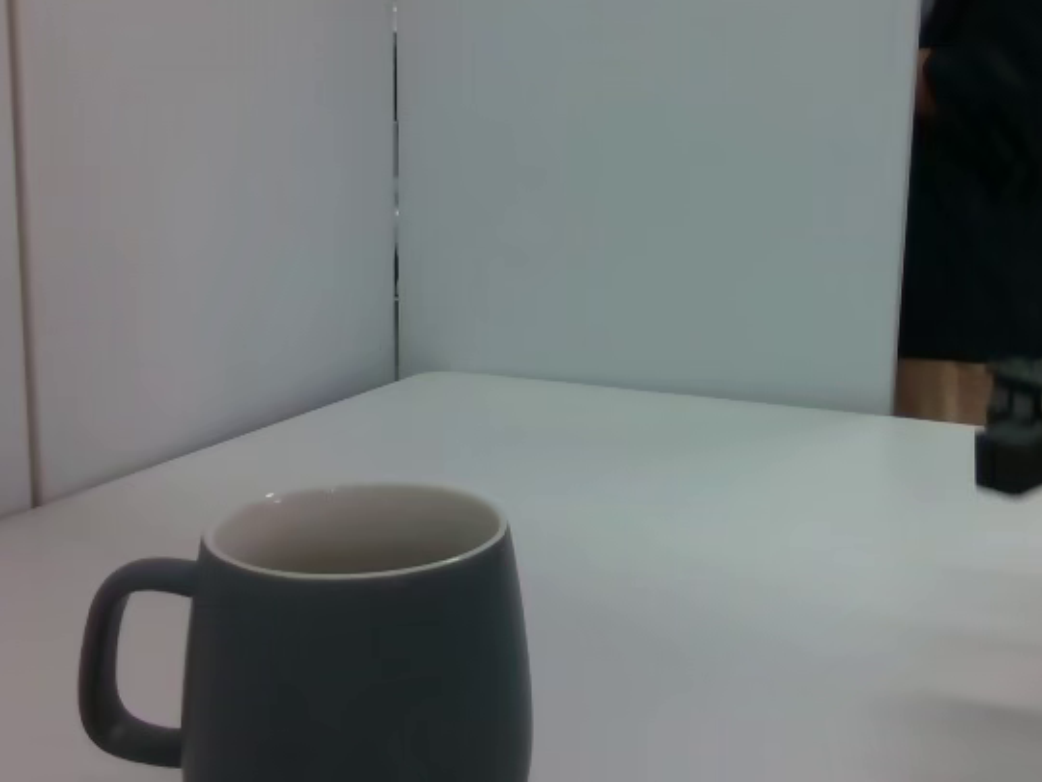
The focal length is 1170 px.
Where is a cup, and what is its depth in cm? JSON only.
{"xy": [359, 651], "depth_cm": 27.5}
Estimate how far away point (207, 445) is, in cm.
71.6
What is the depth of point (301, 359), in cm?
79.3
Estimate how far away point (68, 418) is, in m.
0.611
